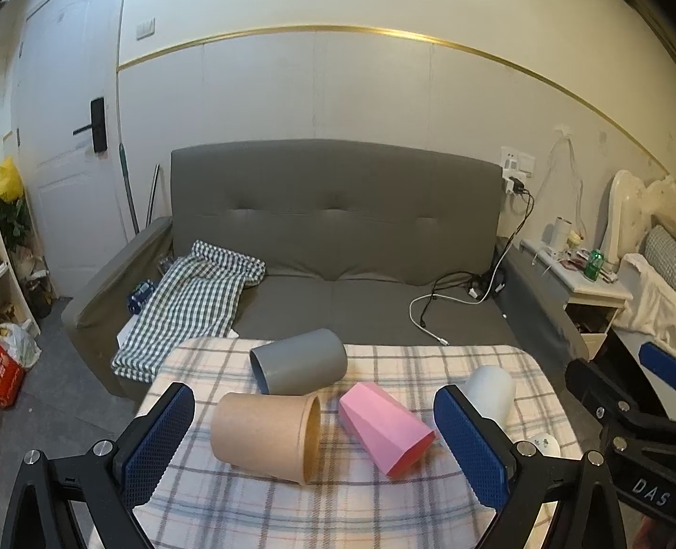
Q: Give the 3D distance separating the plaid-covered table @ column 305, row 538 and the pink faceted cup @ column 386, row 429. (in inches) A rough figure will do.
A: Approximately 5 inches
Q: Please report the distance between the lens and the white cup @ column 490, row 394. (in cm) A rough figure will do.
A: Approximately 27 centimetres
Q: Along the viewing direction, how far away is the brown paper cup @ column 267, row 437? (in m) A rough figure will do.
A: Approximately 0.21 metres
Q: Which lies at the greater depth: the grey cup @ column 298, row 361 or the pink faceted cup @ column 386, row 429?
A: The grey cup
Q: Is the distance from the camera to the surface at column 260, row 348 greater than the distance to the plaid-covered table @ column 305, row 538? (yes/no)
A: Yes
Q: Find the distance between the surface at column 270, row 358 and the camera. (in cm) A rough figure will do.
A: Approximately 30 centimetres
